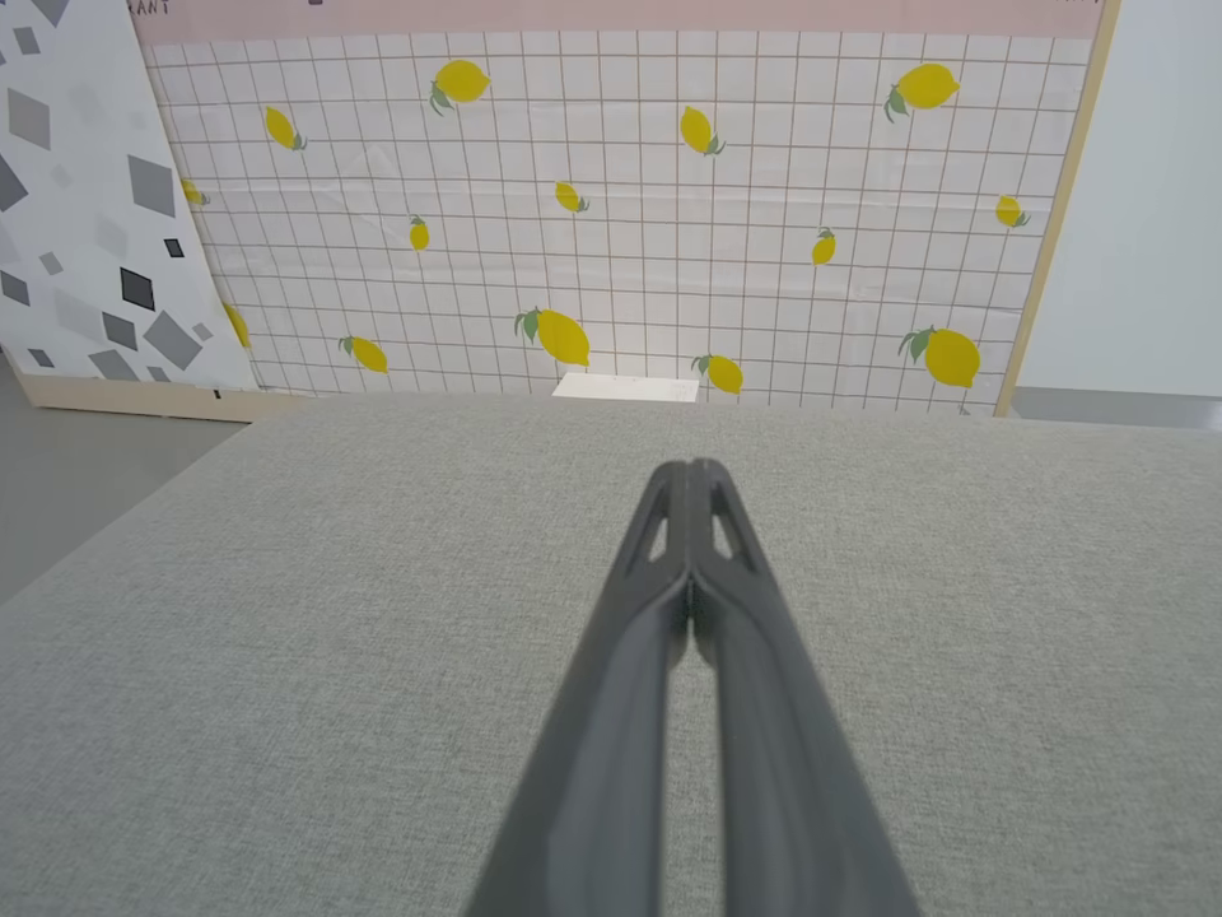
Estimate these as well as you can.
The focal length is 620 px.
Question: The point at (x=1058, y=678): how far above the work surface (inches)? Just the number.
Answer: 0.0

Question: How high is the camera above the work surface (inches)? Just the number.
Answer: 8.5

